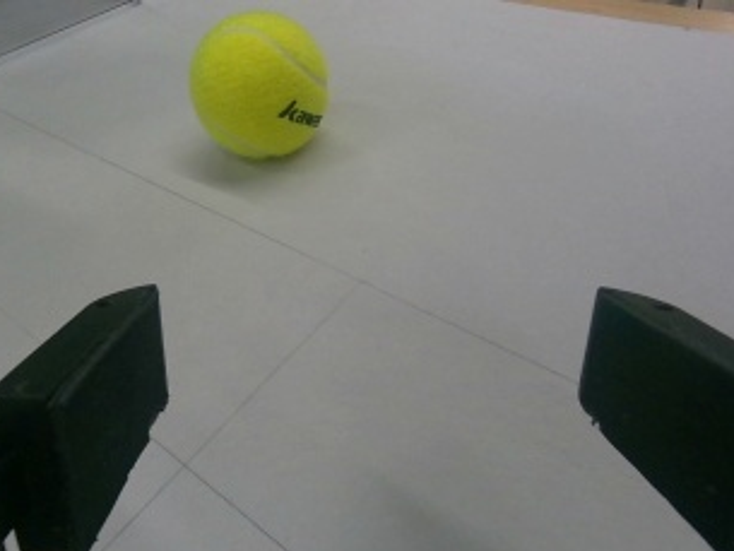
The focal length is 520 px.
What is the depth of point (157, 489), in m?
0.15
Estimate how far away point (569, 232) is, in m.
0.21
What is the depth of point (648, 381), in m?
0.08
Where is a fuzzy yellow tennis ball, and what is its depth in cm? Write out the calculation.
Pixel: (258, 68)
Opposite edges: (191, 85), (326, 85)
Span in the image = 326 - 191 = 135 px
Physical span ≈ 6.1 cm
Depth = focal length * physical span / span in the image = 520 * 6.1 / 135 = 23.5 cm
